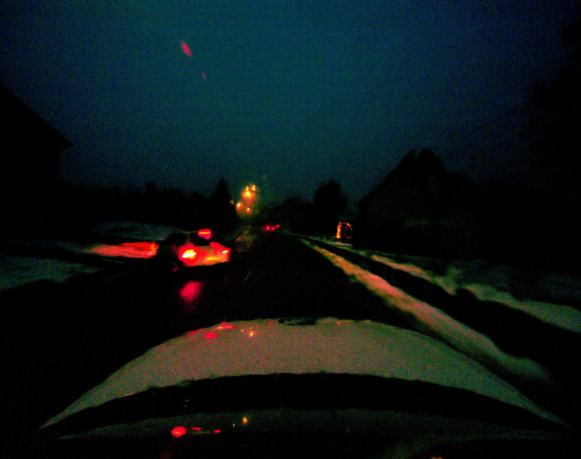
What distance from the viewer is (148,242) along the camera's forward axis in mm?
13976

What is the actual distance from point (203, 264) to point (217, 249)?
66 centimetres

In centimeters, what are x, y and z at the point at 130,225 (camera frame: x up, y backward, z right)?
(34, -1914, -1232)

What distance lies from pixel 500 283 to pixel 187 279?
8480 millimetres

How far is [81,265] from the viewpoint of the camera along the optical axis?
27.0 feet

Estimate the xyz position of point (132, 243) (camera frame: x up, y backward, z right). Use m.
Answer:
(-0.79, -14.38, -9.17)

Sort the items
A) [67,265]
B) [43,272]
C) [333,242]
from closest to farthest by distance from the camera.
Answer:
[43,272]
[67,265]
[333,242]

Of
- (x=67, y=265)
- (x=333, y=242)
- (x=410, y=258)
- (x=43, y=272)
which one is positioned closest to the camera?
(x=43, y=272)

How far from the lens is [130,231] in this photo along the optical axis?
16685 millimetres

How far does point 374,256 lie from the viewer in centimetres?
1114

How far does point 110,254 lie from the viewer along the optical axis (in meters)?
11.7

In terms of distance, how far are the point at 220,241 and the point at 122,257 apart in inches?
249

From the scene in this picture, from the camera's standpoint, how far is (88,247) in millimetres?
13655

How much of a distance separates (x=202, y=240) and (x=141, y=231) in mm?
12028

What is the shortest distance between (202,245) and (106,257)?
569 centimetres

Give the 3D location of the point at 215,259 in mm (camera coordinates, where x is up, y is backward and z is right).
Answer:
(-977, -8235, -2473)

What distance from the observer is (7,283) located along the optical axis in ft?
20.1

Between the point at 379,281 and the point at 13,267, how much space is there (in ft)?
32.9

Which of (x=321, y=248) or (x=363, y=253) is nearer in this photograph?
(x=363, y=253)

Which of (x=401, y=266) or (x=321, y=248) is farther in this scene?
(x=321, y=248)

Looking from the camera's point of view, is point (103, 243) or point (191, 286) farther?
point (103, 243)

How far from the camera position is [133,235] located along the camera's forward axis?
1604 cm

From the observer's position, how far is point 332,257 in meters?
11.2
